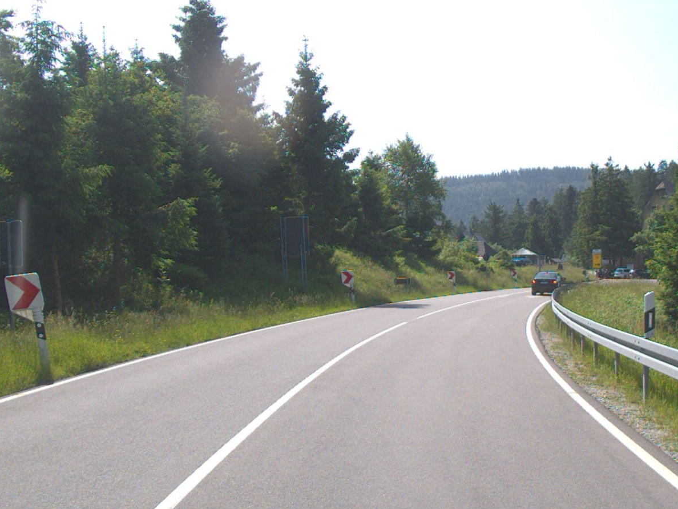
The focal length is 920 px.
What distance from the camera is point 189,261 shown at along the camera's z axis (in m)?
36.5

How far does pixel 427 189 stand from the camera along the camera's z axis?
7819 cm

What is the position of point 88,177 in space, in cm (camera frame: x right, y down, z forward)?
(-685, -199, 2577)

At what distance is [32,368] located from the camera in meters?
13.6

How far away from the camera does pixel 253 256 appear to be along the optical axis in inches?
1622

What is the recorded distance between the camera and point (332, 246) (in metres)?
48.4

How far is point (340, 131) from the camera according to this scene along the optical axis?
159 feet

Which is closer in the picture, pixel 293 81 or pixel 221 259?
pixel 221 259

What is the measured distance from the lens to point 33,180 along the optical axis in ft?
88.0

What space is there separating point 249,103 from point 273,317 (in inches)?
801

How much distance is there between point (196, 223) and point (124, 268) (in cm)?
650

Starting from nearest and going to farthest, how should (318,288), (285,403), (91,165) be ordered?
(285,403), (91,165), (318,288)

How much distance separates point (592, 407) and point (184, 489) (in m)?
5.64

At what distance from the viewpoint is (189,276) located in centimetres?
3494

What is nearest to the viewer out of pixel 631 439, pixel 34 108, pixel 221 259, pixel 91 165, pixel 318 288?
pixel 631 439

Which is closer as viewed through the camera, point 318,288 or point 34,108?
point 34,108

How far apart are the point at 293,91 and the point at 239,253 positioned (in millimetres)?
9996

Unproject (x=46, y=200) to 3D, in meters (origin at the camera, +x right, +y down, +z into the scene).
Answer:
(-8.06, -1.42, 26.09)

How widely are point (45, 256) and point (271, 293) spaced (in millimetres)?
12408

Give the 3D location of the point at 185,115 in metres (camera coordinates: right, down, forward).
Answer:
(-6.09, -5.29, 37.29)

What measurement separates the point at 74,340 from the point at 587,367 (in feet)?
28.0

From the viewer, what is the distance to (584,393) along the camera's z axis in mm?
11901
